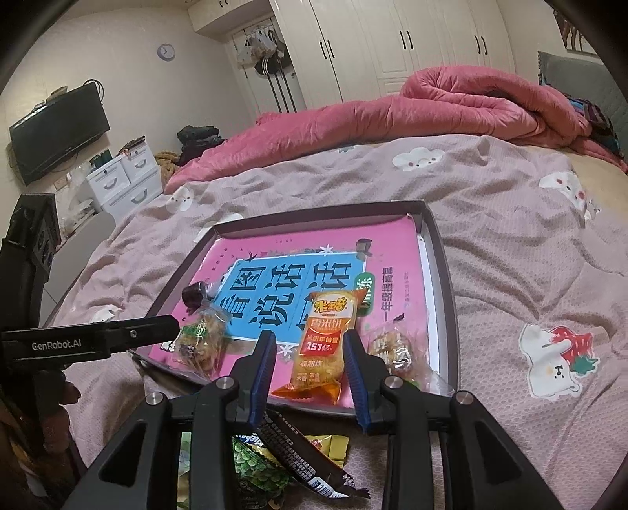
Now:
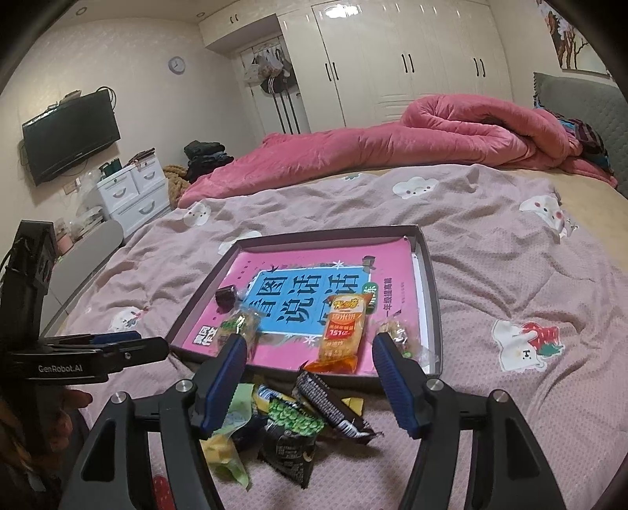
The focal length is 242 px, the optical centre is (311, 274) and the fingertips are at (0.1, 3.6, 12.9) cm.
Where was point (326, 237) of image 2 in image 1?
[314, 217]
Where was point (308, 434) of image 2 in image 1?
[268, 489]
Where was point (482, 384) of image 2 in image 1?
[507, 418]
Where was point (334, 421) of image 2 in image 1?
[302, 477]
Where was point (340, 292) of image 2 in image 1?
[326, 286]
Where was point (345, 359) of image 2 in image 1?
[324, 386]
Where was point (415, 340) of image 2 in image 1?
[421, 356]
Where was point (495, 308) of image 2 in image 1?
[522, 309]
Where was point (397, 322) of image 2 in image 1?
[397, 335]
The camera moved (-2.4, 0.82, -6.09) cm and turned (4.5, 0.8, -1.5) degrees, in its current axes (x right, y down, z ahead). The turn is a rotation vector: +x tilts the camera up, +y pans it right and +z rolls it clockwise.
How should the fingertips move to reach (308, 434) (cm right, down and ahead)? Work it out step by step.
In image 1: (268, 489)
Lens distortion: too large to triangulate
Depth: about 13.7 cm
Right of the camera: about -0.2 cm
Down from the camera: about 10.7 cm
From the fingertips = (right, down, depth) - fingertips = (-0.2, 10.7, 13.7) - (0.1, 3.6, 12.9) = (-0.3, 7.1, 0.8) cm
Between the fingers? no
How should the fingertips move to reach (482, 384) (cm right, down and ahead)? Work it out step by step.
In image 1: (507, 418)
Lens distortion: too large to triangulate
Depth: about 14.5 cm
Right of the camera: about 14.0 cm
Down from the camera: about 9.0 cm
From the fingertips = (right, down, depth) - fingertips = (14.0, 9.0, 14.5) - (0.1, 3.6, 12.9) = (13.9, 5.4, 1.6) cm
Between the fingers? no
